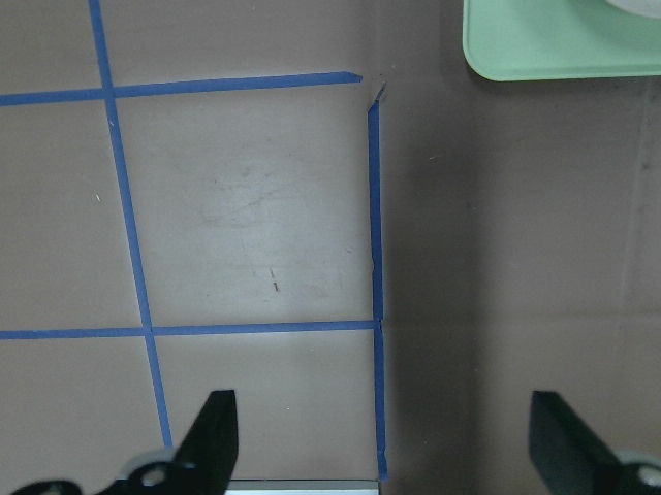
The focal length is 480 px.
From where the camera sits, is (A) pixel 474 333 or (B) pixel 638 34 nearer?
(B) pixel 638 34

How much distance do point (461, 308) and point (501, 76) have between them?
0.219 meters

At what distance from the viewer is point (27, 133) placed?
0.452 metres

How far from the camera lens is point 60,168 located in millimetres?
460

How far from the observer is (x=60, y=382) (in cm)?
52.2

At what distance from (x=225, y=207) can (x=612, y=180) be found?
36.1cm

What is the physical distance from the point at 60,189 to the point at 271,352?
26.3 centimetres

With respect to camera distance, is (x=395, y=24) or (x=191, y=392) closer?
(x=395, y=24)

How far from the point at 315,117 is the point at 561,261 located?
27.1 cm

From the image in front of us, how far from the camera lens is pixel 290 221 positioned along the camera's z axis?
46.3cm

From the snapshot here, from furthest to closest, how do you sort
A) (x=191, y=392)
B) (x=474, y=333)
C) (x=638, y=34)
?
(x=191, y=392) → (x=474, y=333) → (x=638, y=34)

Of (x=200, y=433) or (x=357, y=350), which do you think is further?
(x=357, y=350)

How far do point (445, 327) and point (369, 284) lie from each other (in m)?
0.090

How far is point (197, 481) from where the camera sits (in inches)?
4.34

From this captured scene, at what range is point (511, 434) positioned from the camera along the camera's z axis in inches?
20.17

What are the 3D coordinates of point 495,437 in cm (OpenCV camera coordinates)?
(17.4, 20.3, 51.4)

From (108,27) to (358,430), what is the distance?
465 millimetres

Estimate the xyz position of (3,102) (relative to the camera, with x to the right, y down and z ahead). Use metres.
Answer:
(-0.308, -0.137, 0.445)

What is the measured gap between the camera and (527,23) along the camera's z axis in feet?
1.323

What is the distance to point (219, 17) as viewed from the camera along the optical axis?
41.8 centimetres

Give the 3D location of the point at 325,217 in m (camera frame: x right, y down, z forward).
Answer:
(-0.007, -0.031, 0.460)

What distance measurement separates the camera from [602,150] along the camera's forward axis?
43.1cm

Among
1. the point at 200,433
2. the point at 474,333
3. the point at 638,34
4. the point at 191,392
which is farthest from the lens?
the point at 191,392
